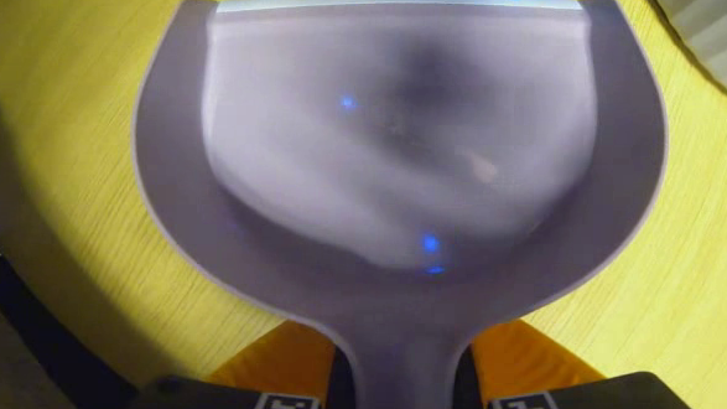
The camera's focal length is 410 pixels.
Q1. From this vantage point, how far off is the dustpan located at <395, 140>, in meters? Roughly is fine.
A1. 0.16 meters

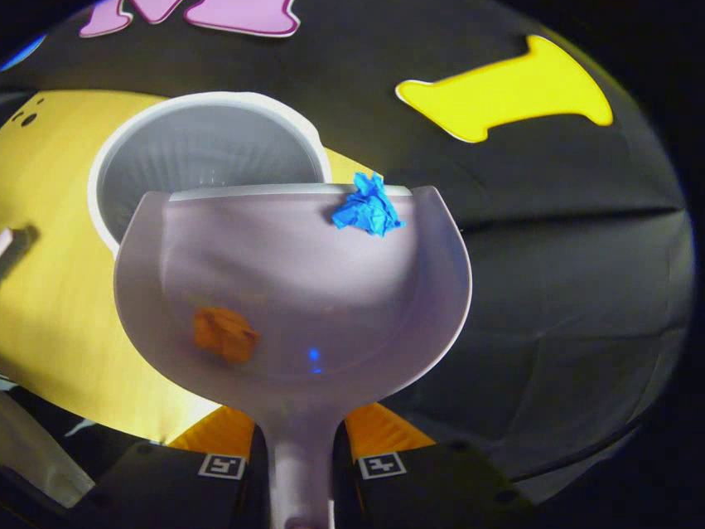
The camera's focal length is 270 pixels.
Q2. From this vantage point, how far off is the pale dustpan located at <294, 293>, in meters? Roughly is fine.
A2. 0.16 meters

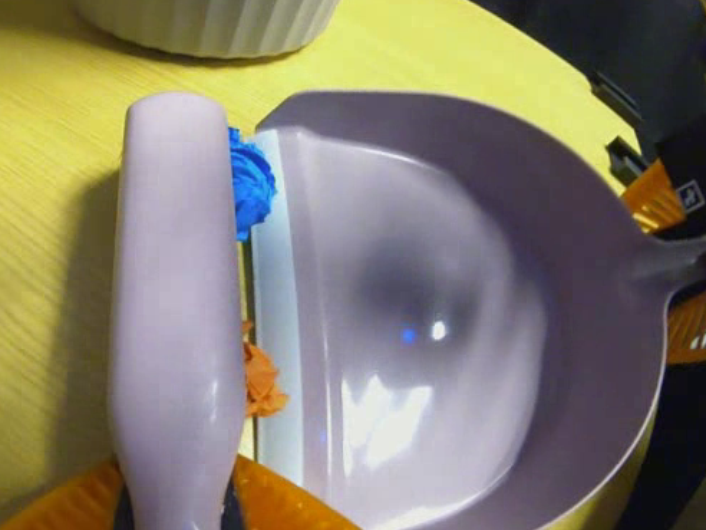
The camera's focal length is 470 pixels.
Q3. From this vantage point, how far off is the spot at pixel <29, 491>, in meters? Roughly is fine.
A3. 0.10 meters

